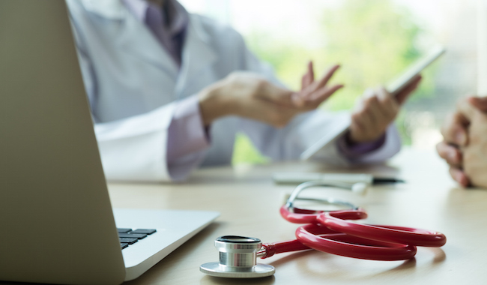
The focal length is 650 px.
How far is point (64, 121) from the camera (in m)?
0.348
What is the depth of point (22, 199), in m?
0.361
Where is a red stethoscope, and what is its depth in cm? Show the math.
Location: (321, 238)
Edge pixels: (200, 267), (440, 233)
Apparent size = sqrt((440 - 200)**2 + (267 - 233)**2) = 242 px
True size ~ 15.2 cm
Distance from the camera = focal length * true size / apparent size = 650 * 15.2 / 242 = 40.8 cm
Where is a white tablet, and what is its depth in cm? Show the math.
Location: (390, 89)
Edge pixels: (302, 158), (443, 47)
Apparent size = sqrt((443 - 302)**2 + (158 - 47)**2) = 179 px
True size ~ 24.8 cm
Distance from the camera = focal length * true size / apparent size = 650 * 24.8 / 179 = 90.1 cm
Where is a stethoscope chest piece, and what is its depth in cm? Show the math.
Location: (237, 259)
Edge pixels: (199, 266), (275, 268)
Apparent size = sqrt((275 - 199)**2 + (268 - 266)**2) = 76 px
True size ~ 4.4 cm
Distance from the camera = focal length * true size / apparent size = 650 * 4.4 / 76 = 37.6 cm
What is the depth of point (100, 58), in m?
1.096
